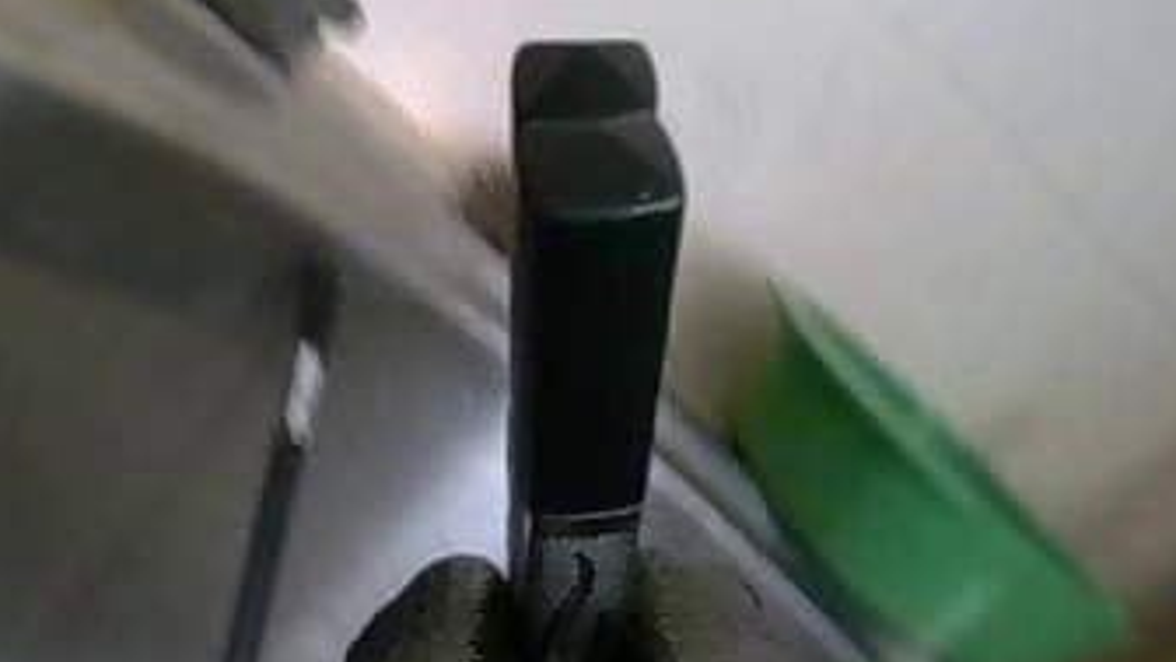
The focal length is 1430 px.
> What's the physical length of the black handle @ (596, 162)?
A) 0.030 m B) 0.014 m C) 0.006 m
A)
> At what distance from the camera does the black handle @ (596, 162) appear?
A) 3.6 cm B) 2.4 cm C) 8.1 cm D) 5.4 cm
C)
